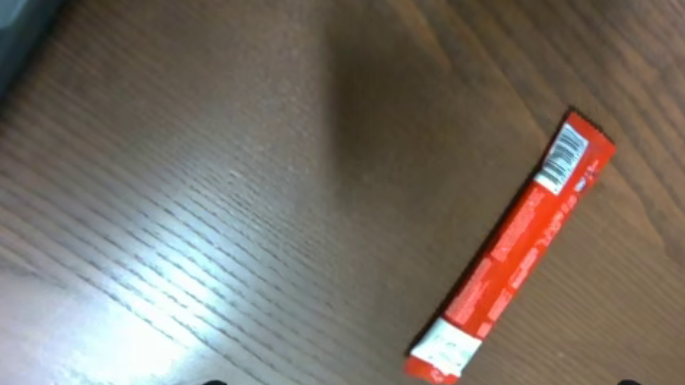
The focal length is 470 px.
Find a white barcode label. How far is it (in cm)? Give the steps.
Location: (568, 147)
Edge pixels: (546, 188), (577, 133)
Apparent span = √((577 - 546)² + (188 - 133)²) = 63 px
Actual span ≈ 3.2 cm
Depth = focal length × actual span / apparent span = 470 × 3.2 / 63 = 23.9 cm
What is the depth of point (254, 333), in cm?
22.9
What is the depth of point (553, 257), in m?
0.25
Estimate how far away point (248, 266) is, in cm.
22.2
